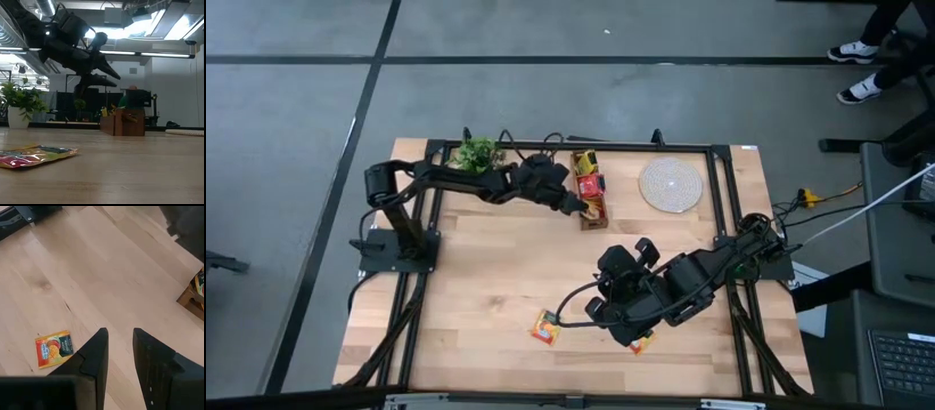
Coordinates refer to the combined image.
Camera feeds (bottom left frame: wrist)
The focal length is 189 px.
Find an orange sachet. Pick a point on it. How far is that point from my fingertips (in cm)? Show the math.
Where the fingertips would meet: pixel (124, 337), depth ~ 10.9 cm
Orange sachet: pixel (54, 349), depth ~ 39.7 cm
Ahead = object depth - fingertip depth = 39.7 - 10.9 = 28.8 cm
Right of the fingertips ~ -12.0 cm
Down from the fingertips ~ 7.5 cm
Distance = sqrt(ahead**2 + right**2 + down**2) = sqrt(28.8**2 + (-12.0)**2 + 7.5**2) = 32.1 cm
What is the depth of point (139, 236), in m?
0.501
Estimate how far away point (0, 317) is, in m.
0.435
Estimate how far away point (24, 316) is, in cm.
43.3
